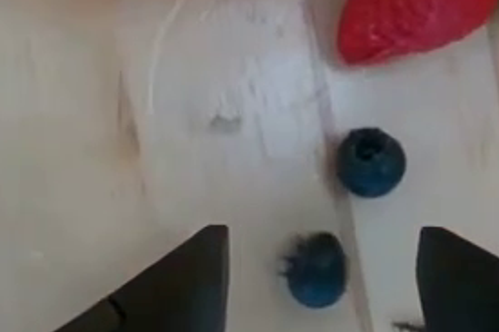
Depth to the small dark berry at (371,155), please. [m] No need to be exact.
0.13

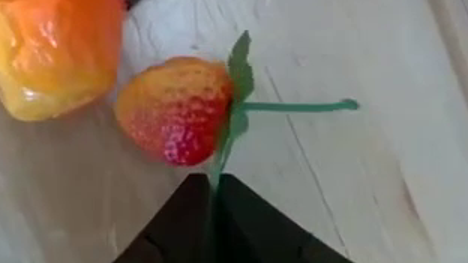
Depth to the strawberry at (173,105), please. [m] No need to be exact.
0.10

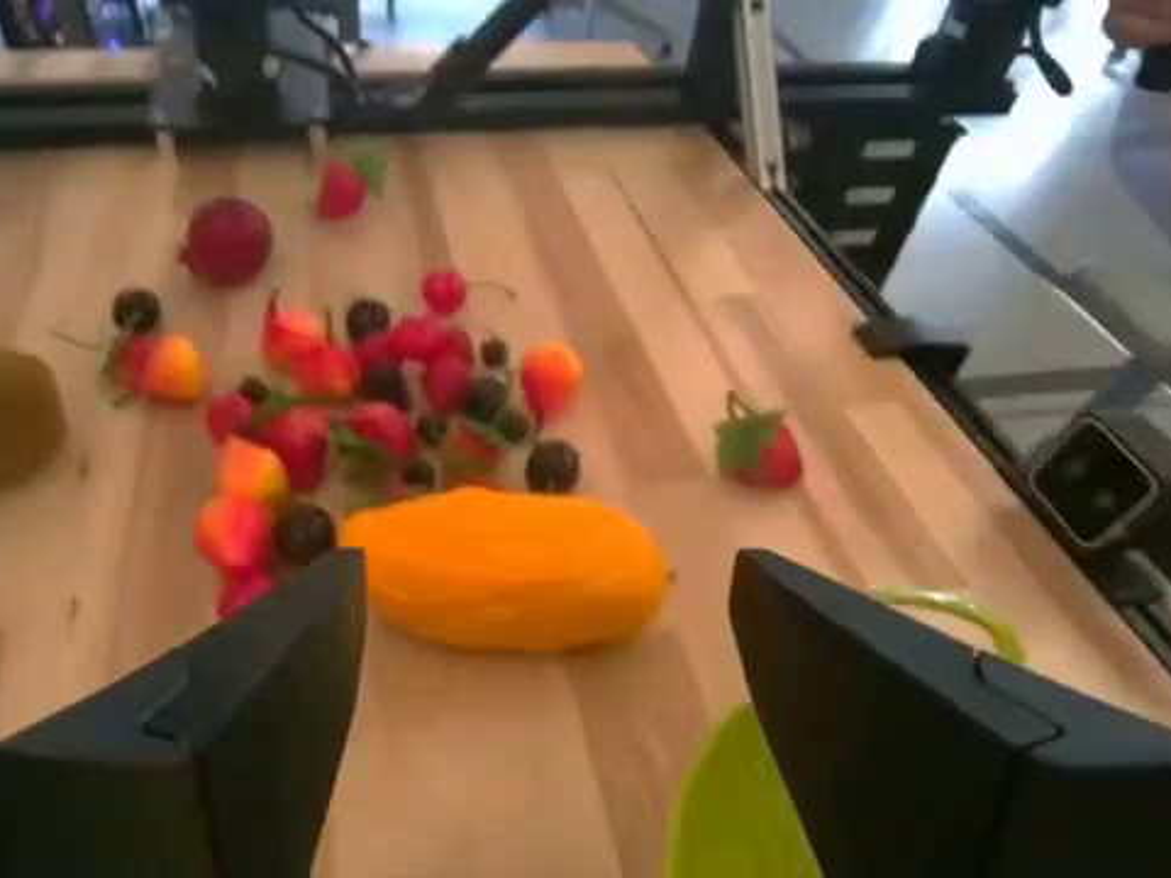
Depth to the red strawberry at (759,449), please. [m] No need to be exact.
0.35

